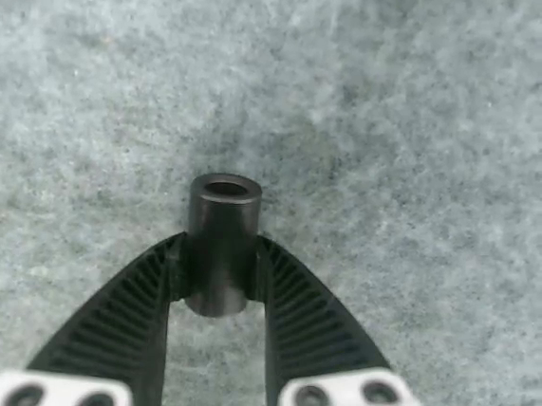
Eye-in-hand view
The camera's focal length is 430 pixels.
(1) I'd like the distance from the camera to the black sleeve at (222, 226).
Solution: The camera is 108 millimetres from the black sleeve at (222, 226).
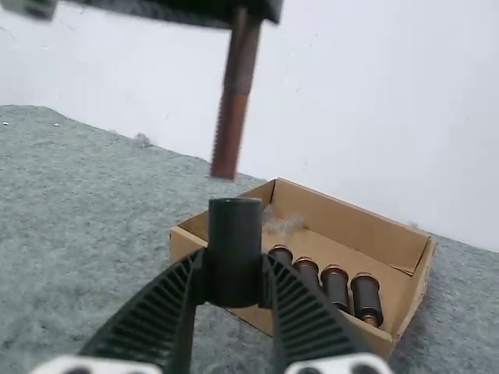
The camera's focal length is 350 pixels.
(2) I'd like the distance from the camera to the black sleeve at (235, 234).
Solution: The camera is 125 millimetres from the black sleeve at (235, 234).
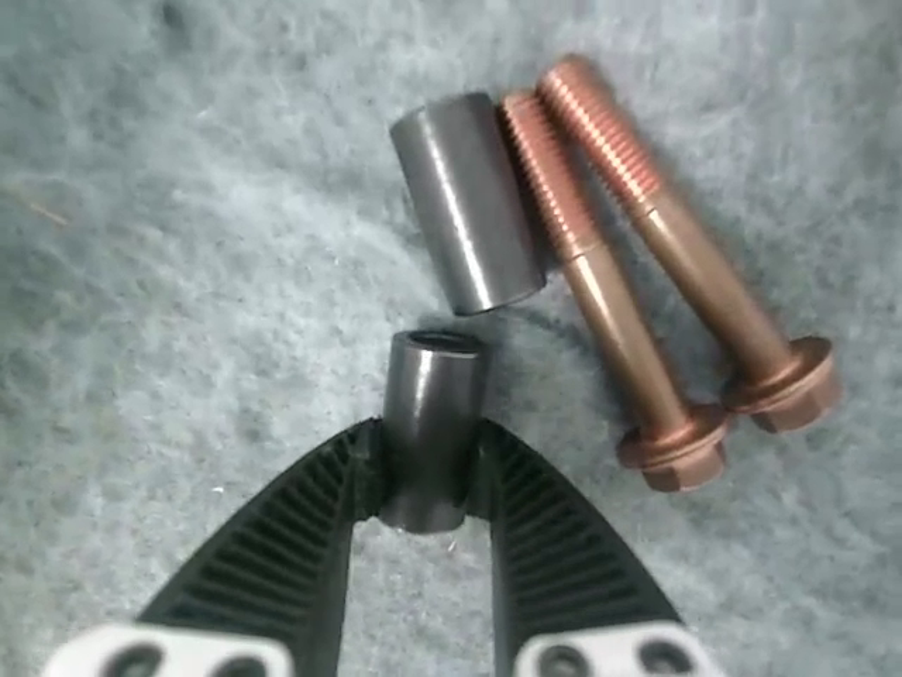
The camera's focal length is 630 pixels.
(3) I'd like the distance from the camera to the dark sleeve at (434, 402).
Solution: The camera is 111 millimetres from the dark sleeve at (434, 402).
